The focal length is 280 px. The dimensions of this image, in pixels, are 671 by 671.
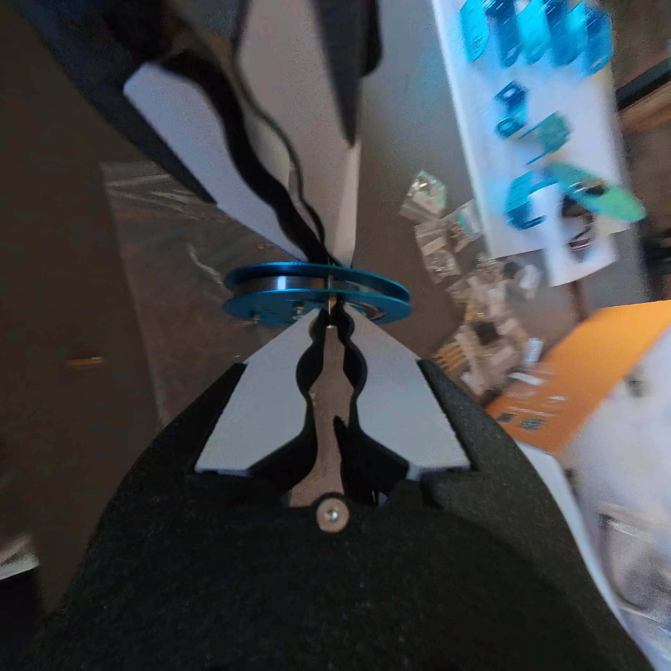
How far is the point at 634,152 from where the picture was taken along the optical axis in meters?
1.859

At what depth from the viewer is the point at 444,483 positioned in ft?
0.198

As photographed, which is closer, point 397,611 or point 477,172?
point 397,611

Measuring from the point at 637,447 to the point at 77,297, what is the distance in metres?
0.535

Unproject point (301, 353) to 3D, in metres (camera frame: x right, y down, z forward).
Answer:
(-0.012, 0.006, 0.098)

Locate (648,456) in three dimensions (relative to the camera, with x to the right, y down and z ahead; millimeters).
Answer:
(344, 133, 309)

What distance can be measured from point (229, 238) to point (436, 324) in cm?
21.5

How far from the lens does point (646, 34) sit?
77.05 inches

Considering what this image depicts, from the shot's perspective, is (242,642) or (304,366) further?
(304,366)

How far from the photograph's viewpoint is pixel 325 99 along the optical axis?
3.26 inches

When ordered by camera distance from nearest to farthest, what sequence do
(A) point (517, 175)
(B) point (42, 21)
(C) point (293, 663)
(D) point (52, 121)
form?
(C) point (293, 663), (B) point (42, 21), (D) point (52, 121), (A) point (517, 175)

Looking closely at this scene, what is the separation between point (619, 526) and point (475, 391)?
0.195 metres

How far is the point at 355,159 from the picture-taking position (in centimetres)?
9.9

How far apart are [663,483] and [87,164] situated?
62.4 centimetres

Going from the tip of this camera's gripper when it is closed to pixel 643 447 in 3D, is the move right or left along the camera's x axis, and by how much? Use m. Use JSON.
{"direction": "right", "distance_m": 0.336}

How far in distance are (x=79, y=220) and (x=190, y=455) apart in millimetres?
221

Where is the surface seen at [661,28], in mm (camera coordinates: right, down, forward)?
(2360, -2224, 2037)

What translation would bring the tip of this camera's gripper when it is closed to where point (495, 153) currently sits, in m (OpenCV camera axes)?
(0.189, -0.199, 0.179)

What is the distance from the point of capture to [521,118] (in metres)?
0.317

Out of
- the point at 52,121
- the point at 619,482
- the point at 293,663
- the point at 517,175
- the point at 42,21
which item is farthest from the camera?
the point at 517,175

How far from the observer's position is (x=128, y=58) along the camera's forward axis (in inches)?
3.17

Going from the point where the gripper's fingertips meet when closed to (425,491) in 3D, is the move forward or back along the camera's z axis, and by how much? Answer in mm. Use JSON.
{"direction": "back", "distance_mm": 92}

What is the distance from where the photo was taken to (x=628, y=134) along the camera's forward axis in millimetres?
1830

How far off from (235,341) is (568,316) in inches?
16.30

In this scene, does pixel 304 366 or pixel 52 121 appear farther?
pixel 52 121

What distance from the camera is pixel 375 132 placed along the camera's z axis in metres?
0.280

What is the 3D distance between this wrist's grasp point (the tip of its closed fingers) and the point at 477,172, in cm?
29.0
